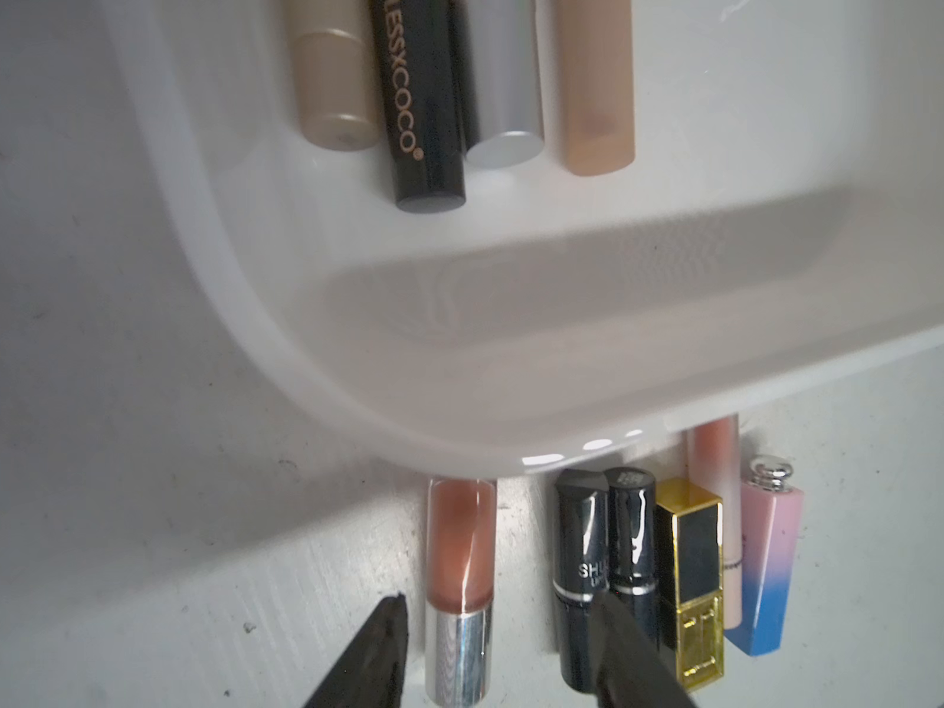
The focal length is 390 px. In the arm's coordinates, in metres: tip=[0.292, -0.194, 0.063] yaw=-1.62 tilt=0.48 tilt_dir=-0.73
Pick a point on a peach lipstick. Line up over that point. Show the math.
Peach lipstick: pixel (461, 551)
Going straight down, the gripper lands at: (448, 538)
Offset right in the picture ~ 0.004 m
Offset up in the picture ~ -0.005 m
Picture right, in the arm's axes = (cos(yaw), sin(yaw)) = (cos(-1.62), sin(-1.62)) = (-0.049, -0.999)
Picture up, in the arm's axes = (-sin(yaw), cos(yaw)) = (0.999, -0.049)
Move = offset right * picture right + offset up * picture up = 0.004 * (-0.049, -0.999) + (-0.005) * (0.999, -0.049) = (-0.005, -0.004) m
Target = tip + move = (0.292, -0.194) + (-0.005, -0.004) = (0.287, -0.198) m
Distance to move = sqrt((-0.005)**2 + (-0.004)**2) = 0.006 m
Lined up to begin with (within 0.02 m)? 0.006 < 0.02, so yes
